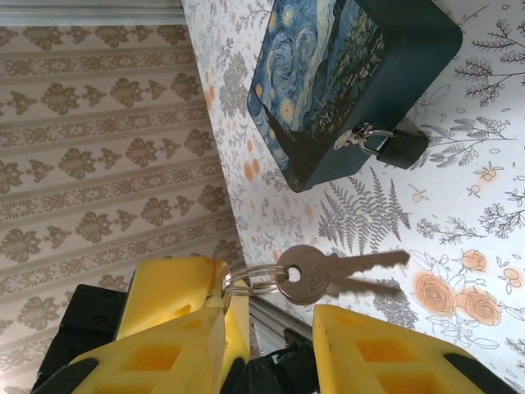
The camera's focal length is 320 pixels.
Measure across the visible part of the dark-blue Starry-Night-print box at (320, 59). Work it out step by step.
Real size: about 14.4 cm
Endpoints: (270, 16), (396, 125)
Apparent size = sqrt((396 - 270)^2 + (125 - 16)^2) = 167 px
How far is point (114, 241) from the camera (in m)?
0.706
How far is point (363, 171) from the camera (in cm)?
33.1
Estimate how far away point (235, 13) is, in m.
0.499
